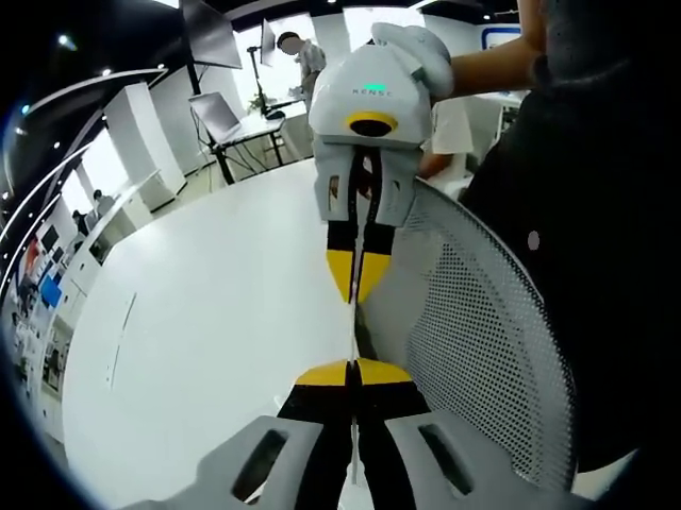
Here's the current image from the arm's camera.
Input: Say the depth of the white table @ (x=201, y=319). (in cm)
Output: 33.4 cm
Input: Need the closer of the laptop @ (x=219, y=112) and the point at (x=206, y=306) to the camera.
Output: the point at (x=206, y=306)
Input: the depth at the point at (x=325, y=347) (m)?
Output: 0.274 m
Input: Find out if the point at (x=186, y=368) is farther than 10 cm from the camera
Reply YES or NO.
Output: YES
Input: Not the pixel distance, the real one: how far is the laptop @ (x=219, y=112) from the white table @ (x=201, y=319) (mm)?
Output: 897 mm
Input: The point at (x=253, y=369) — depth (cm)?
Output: 26.3 cm
